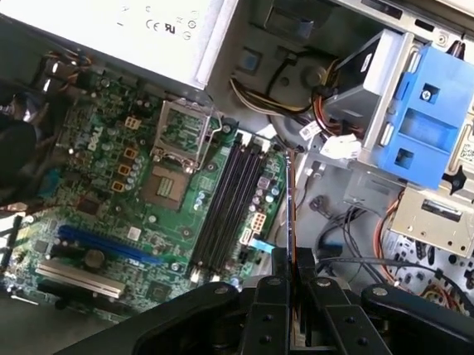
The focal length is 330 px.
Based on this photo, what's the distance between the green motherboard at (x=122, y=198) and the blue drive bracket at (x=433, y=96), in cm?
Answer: 30.2 centimeters
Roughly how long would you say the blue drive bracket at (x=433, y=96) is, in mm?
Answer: 81 millimeters
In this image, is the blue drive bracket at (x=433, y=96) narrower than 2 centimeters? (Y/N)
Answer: N
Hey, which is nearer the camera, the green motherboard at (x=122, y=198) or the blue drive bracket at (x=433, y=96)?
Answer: the blue drive bracket
